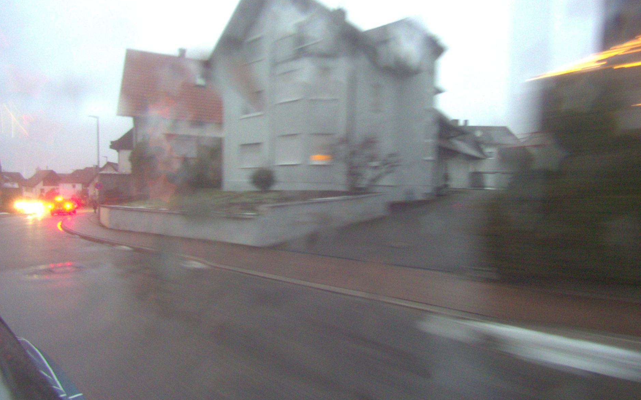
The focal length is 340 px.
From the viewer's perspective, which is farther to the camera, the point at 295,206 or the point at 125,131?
the point at 125,131

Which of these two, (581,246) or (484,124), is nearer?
(581,246)

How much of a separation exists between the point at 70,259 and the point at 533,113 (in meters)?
10.1

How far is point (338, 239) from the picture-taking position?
9.27 m

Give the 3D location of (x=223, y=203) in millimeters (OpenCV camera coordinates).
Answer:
(-3313, 116, 11497)

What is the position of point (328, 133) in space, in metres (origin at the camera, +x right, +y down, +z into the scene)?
(0.32, -2.68, 14.10)

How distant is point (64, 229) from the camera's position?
17.7 metres

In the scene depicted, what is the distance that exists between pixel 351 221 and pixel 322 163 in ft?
11.1

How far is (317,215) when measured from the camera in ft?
35.7

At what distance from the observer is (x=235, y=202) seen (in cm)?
1114

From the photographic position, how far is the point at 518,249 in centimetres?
504

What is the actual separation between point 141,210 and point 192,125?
1264cm

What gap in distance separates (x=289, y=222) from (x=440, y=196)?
10.3 m

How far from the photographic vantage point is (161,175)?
19564 mm

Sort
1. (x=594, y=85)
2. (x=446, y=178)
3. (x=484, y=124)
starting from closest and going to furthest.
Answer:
(x=594, y=85) → (x=446, y=178) → (x=484, y=124)

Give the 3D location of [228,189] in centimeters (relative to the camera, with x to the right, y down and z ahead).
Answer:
(-440, -47, 1613)

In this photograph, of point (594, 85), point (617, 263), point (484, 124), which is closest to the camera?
point (617, 263)

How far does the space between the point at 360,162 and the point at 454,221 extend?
12.6 ft

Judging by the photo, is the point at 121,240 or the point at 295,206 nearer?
the point at 295,206

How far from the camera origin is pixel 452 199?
1652cm

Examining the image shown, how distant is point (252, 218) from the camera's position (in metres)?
9.51

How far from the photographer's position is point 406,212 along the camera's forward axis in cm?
1330

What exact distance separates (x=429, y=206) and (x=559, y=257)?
10.0 m
